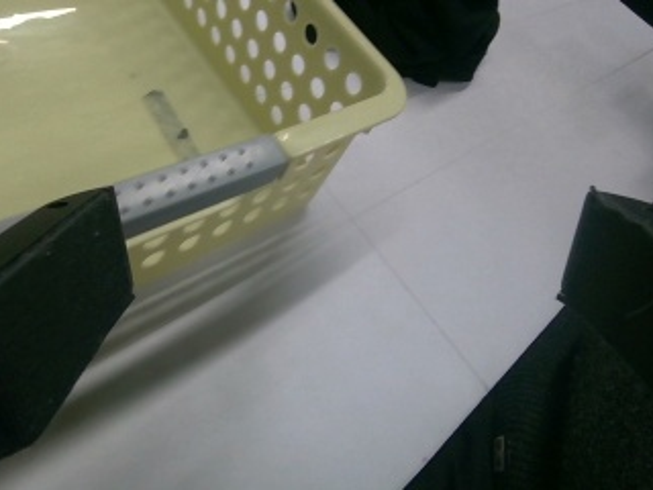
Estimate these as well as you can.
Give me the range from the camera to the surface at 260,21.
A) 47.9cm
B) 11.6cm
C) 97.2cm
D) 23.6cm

D

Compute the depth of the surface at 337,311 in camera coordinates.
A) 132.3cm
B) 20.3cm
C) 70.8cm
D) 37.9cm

B

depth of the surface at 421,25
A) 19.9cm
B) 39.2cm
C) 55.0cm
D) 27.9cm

D

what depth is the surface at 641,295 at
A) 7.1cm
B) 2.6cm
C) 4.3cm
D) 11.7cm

A

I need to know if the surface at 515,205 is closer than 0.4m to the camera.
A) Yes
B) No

A

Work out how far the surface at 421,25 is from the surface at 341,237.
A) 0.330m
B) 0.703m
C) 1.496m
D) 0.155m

D

